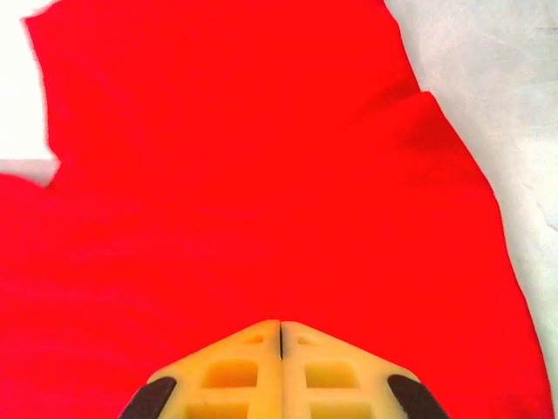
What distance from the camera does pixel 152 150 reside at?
0.598ft

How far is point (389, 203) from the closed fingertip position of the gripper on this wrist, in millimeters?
83

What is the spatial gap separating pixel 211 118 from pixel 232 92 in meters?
0.017

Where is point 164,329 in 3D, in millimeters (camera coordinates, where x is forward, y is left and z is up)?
(189, 61, -66)

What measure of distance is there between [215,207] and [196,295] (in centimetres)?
4.8

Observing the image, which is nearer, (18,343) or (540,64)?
(540,64)

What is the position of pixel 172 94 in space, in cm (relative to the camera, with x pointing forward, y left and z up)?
(17.3, 5.2, 5.9)

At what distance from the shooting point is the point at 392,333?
0.155 m

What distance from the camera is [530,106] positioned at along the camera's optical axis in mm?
129

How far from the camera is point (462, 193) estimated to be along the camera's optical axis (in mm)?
140

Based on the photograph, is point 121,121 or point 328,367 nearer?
point 328,367

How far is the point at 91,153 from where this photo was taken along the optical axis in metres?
0.193

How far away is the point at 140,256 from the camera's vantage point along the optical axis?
187mm

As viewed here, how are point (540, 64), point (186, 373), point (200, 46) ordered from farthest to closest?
1. point (200, 46)
2. point (540, 64)
3. point (186, 373)

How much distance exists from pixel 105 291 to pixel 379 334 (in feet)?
0.496

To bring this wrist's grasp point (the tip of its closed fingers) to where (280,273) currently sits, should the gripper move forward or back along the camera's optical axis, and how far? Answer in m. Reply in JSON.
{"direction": "forward", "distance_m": 0.075}

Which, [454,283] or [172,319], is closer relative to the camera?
[454,283]

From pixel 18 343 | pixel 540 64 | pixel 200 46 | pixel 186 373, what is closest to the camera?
pixel 186 373

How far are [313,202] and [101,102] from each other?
127 millimetres

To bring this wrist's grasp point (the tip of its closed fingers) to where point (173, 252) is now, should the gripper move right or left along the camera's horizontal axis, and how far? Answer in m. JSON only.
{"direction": "left", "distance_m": 0.056}

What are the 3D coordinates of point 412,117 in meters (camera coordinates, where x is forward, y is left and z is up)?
(0.142, -0.057, 0.039)

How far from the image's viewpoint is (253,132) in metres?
0.164

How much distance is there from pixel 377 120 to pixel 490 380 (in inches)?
4.75

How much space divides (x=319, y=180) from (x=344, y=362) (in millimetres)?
99

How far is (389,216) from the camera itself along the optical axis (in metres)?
0.150

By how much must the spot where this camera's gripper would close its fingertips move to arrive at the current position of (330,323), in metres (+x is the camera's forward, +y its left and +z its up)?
(0.070, -0.025, -0.019)

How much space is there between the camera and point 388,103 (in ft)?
0.473
